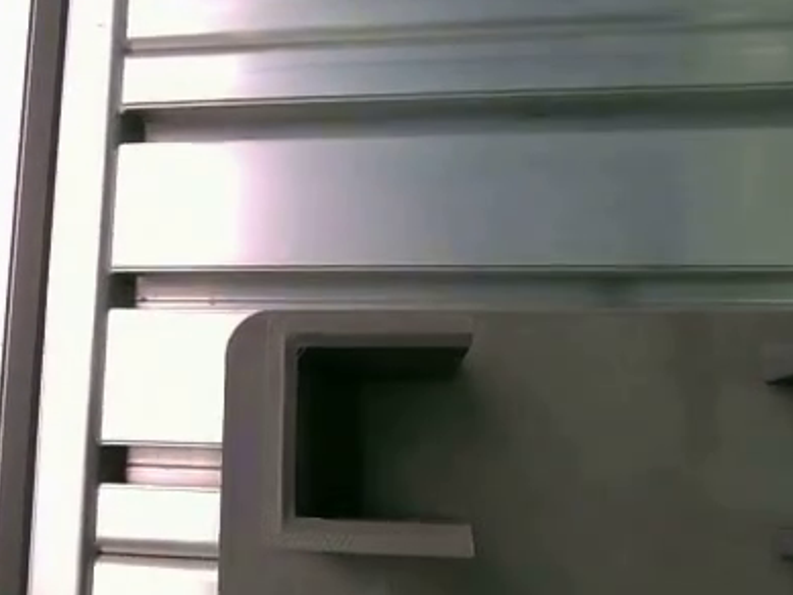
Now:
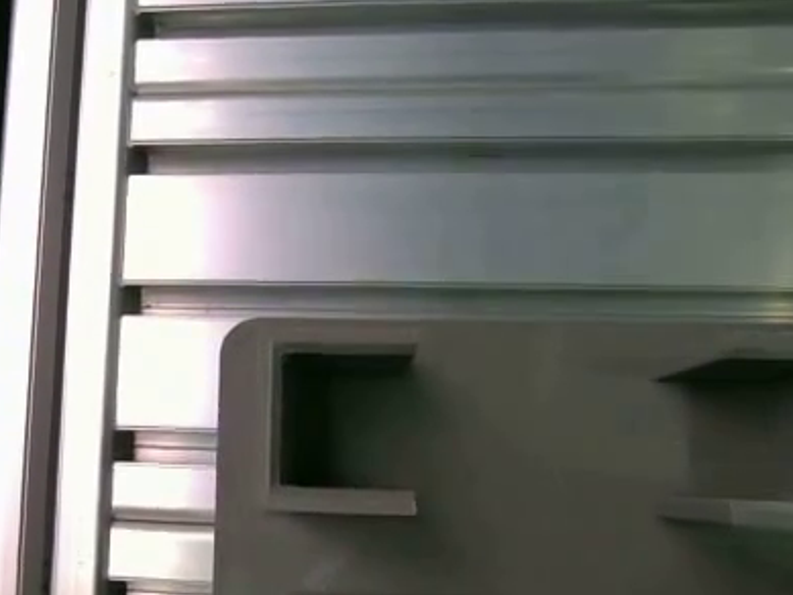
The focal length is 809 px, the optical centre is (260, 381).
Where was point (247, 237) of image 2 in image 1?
[258, 214]
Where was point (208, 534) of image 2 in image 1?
[212, 573]
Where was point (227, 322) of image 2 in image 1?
[235, 316]
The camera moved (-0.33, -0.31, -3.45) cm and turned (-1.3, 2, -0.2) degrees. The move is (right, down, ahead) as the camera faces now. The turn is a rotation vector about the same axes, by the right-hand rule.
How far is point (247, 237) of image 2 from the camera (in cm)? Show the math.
Match in image 1: (258, 214)
Lens distortion: small
Without the rotation = (258, 214) rotated by (1.3, -2, 0.2) degrees = (230, 195)
Shift in y = 195 − 237 = -42 px
Pixels from centre = 195 − 381 = -186 px
Depth = (focal length × move down − pixels from centre × move ahead) / shift = (809 × (-0.31) − (-186) × (-3.45)) / (-42) = (-250.79 − 641.7) / (-42) = -892.49 / (-42) = 21.2 cm
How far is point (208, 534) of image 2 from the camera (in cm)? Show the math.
Match in image 1: (212, 573)
Lens distortion: small
Without the rotation = (212, 573) rotated by (1.3, -2, 0.2) degrees = (183, 554)
Shift in x = 183 − 208 = -25 px
Pixels from centre = 183 − 260 = -77 px
Depth = (focal length × move right − pixels from centre × move ahead) / shift = (809 × (-0.33) − (-77) × (-3.45)) / (-25) = (-266.97 − 265.65) / (-25) = -532.62 / (-25) = 21.3 cm
